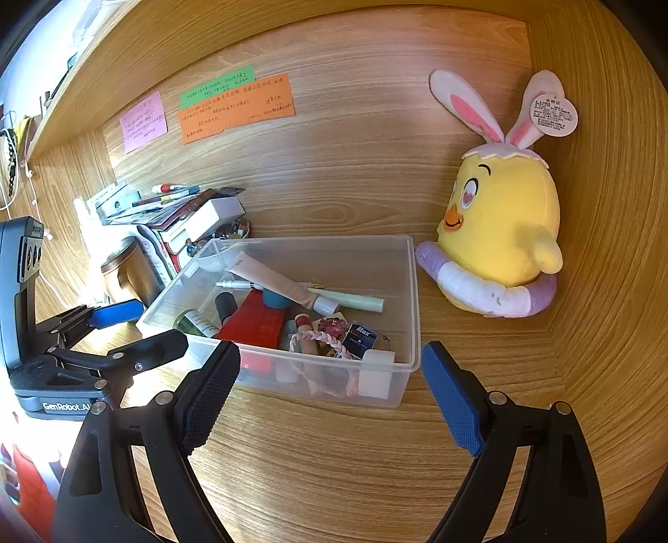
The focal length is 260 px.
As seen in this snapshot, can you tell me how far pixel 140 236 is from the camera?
0.307 metres

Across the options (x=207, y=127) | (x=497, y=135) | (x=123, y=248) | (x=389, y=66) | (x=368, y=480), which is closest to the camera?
(x=368, y=480)

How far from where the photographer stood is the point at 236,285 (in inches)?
12.63

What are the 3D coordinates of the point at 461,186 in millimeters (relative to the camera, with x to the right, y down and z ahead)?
(128, -88, 215)

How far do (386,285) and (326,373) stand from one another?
0.159 metres

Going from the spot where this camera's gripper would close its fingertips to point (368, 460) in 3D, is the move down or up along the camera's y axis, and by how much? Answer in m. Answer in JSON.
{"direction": "down", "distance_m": 0.103}

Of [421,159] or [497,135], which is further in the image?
[421,159]

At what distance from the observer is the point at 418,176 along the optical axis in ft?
0.996

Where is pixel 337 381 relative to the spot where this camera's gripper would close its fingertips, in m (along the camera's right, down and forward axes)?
(0.005, 0.038, 0.044)

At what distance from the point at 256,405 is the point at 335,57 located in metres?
0.391

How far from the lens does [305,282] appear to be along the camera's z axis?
1.063 ft

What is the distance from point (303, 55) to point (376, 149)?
0.525ft

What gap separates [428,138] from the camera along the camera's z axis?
26.8 cm

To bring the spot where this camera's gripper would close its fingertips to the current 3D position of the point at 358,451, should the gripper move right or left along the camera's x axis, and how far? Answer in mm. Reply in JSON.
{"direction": "right", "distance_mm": 21}

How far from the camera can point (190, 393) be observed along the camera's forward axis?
70 millimetres

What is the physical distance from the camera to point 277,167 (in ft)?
1.123

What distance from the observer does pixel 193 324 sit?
22.9 cm

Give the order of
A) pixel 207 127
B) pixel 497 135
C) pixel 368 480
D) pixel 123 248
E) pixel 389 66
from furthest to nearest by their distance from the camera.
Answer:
pixel 207 127
pixel 123 248
pixel 389 66
pixel 497 135
pixel 368 480

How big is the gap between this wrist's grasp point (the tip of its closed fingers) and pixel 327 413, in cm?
10.4

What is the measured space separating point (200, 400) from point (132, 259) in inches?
12.86

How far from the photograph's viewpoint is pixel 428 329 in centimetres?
25.1

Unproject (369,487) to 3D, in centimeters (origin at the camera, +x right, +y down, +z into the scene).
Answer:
(2.9, 15.3, 14.0)

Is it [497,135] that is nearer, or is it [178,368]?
[497,135]

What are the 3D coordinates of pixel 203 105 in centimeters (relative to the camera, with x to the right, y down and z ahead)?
(-19.2, -26.1, 29.4)

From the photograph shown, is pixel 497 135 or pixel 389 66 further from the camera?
pixel 389 66

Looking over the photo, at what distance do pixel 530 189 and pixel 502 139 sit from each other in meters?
0.086

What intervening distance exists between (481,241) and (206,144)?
0.398 m
